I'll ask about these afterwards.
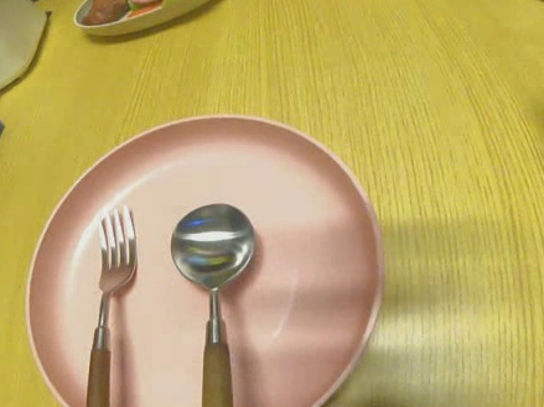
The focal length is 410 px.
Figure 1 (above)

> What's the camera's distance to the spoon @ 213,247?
Around 7.5 inches
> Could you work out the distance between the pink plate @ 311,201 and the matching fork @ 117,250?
Around 4.5 inches
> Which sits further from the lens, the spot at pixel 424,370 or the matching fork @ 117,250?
The matching fork @ 117,250
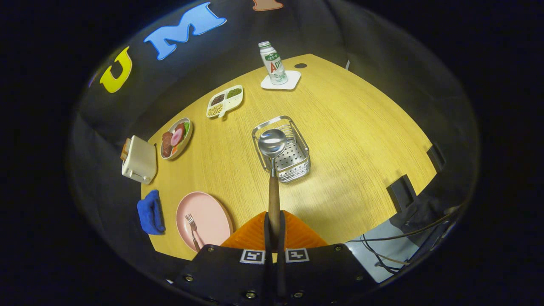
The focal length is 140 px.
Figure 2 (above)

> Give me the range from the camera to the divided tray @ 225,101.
Around 18.6 inches
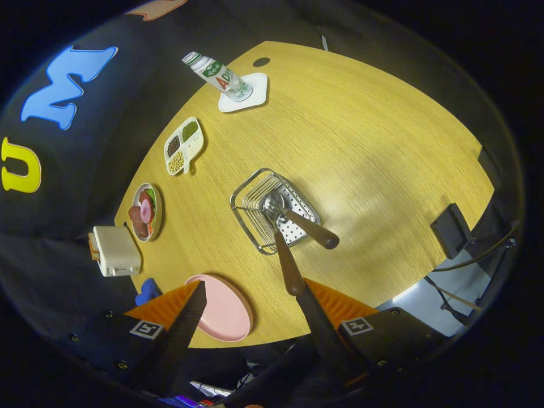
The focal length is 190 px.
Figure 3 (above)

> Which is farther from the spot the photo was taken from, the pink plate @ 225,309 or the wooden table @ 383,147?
The pink plate
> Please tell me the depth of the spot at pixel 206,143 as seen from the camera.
Around 17.0 inches
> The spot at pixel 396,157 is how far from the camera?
Around 9.5 inches
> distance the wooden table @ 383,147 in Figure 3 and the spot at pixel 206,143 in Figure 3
Around 15.7 inches
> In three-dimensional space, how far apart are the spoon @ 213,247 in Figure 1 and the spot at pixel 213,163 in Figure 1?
Around 2.8 inches
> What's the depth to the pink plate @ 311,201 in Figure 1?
Around 8.3 inches
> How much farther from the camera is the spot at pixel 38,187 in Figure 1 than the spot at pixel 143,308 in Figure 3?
8.1 inches
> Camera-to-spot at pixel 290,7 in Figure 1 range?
Around 13.9 inches
